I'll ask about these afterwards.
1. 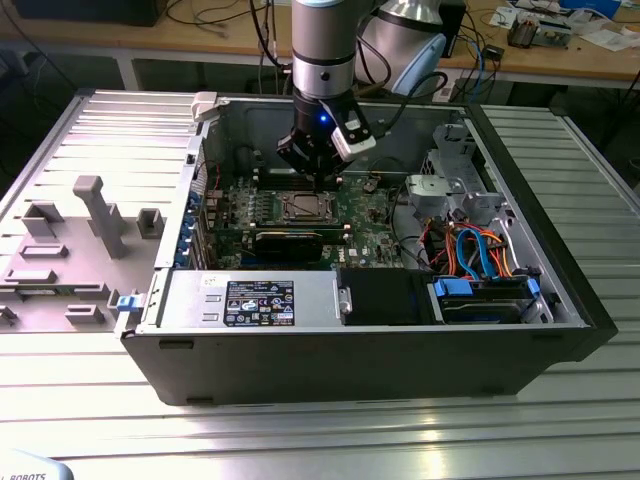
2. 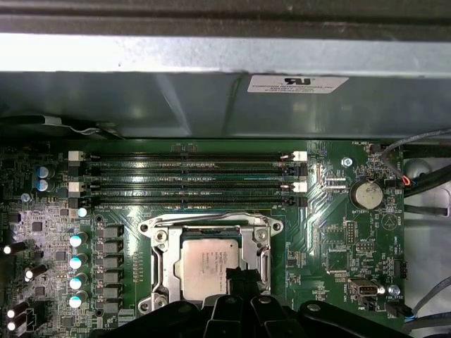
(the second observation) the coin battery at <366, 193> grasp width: 23 millimetres.
